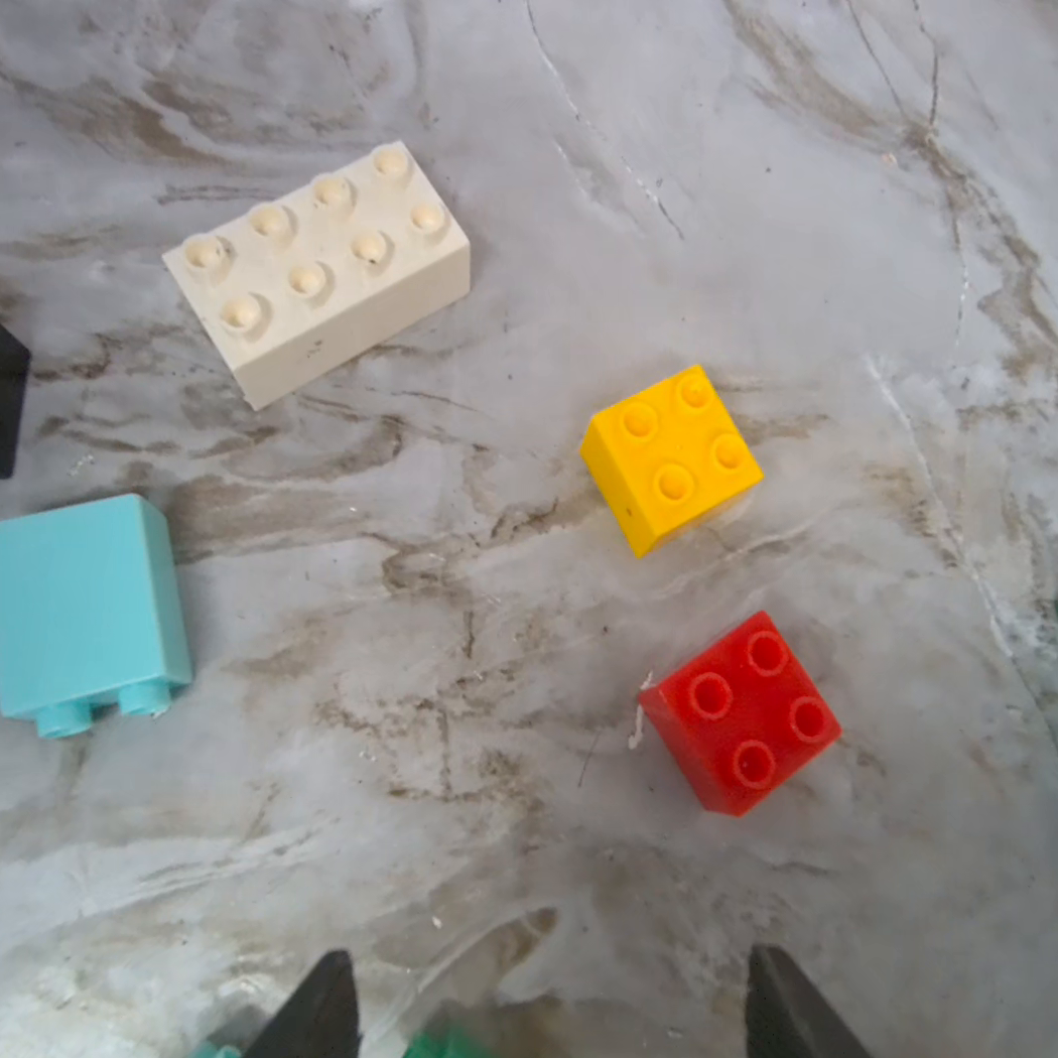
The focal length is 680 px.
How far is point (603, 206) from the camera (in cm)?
19.6
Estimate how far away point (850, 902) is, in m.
0.165
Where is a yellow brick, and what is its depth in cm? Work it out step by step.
Pixel: (667, 455)
Opposite edges: (603, 494), (731, 420)
Span in the image = √((731 − 603)² + (494 − 420)²) = 148 px
Actual span ≈ 3.5 cm
Distance = focal length × actual span ÷ span in the image = 680 × 3.5 ÷ 148 = 16.1 cm
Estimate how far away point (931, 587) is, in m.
0.185
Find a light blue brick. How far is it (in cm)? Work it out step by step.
Pixel: (83, 598)
Opposite edges: (64, 508), (99, 706)
Span in the image = √((99 − 64)² + (706 − 508)²) = 201 px
Actual span ≈ 4.0 cm
Distance = focal length × actual span ÷ span in the image = 680 × 4.0 ÷ 201 = 13.5 cm
